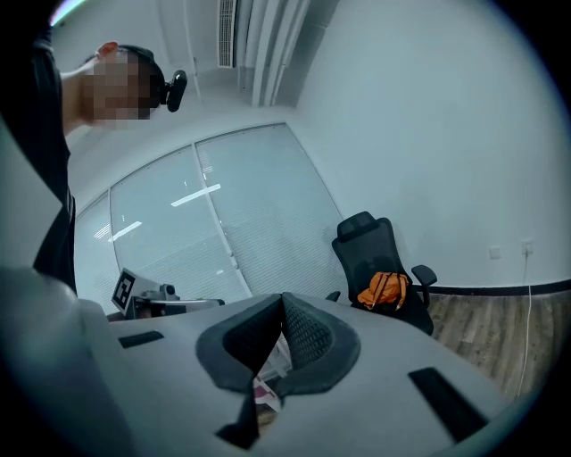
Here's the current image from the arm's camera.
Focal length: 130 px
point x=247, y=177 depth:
45.7 inches.
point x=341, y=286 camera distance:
45.9 inches.
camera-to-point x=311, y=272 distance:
44.4 inches.
